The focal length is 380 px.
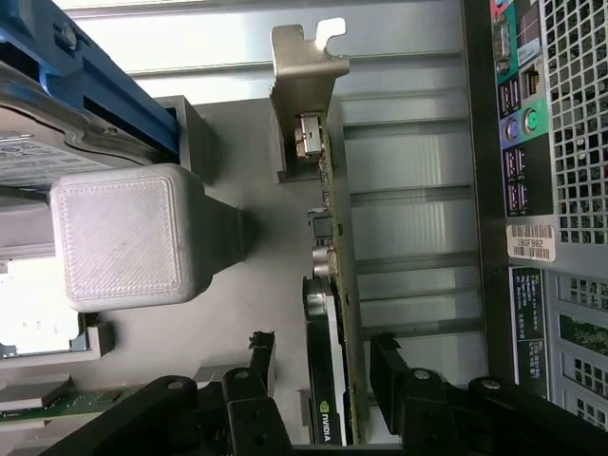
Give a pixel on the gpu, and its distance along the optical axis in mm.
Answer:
[331, 285], 143 mm

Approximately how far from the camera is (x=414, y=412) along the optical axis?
84 mm

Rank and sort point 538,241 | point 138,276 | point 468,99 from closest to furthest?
point 138,276
point 538,241
point 468,99

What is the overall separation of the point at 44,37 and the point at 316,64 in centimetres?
6.0

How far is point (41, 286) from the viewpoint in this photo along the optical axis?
0.194m

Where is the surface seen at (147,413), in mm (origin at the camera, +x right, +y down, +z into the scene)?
(-35, 41, 84)

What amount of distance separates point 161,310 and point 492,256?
0.188 meters

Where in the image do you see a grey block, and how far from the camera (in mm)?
(123, 237), 73 mm

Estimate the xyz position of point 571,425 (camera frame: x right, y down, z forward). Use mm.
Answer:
(58, 41, 80)

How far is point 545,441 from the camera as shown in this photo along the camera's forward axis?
0.077 meters

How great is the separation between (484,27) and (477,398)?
0.193 meters

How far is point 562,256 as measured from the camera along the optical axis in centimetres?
16.3

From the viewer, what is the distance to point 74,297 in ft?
0.239

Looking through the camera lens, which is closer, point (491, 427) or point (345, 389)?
point (491, 427)

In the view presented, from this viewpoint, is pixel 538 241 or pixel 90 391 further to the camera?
pixel 90 391

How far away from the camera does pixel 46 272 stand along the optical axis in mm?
194

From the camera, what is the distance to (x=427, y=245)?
0.220 m

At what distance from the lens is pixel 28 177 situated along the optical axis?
6.44 inches

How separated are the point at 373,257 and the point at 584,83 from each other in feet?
0.413
